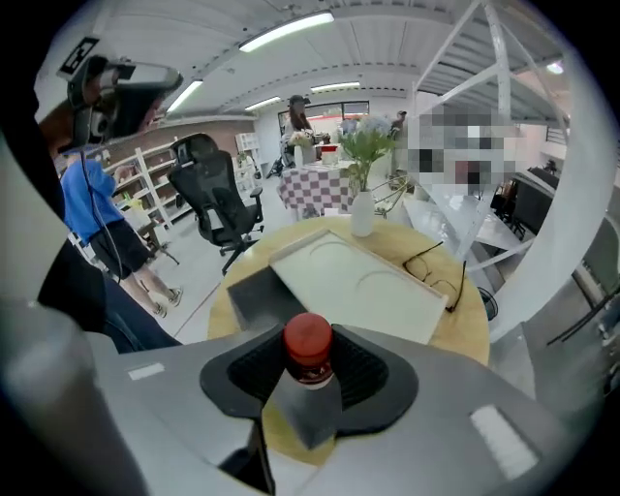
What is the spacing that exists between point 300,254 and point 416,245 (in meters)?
0.31

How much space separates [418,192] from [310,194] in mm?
2065

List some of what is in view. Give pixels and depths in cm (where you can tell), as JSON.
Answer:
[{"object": "glasses", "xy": [452, 308]}, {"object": "small bottle", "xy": [308, 337], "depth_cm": 8.3}]

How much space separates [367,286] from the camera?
0.20 metres

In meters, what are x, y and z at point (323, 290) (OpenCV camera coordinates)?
(0.019, 0.054, 0.200)

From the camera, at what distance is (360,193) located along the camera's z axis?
0.34m

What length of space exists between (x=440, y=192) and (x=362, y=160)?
4.621 feet

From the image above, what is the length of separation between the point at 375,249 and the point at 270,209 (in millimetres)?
2584

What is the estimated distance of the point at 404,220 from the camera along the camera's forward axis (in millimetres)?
1848

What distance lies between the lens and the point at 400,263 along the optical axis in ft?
1.00

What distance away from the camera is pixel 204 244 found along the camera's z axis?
1.91 metres

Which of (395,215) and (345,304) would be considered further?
(395,215)

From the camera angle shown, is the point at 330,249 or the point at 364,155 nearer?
the point at 330,249

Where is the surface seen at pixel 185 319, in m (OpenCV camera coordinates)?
(-1.109, 0.603, 1.007)

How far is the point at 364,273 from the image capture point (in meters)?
0.21

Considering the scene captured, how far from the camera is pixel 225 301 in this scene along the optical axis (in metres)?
0.28

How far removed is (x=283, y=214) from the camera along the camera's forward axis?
7.854 feet

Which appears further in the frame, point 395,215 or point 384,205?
point 395,215
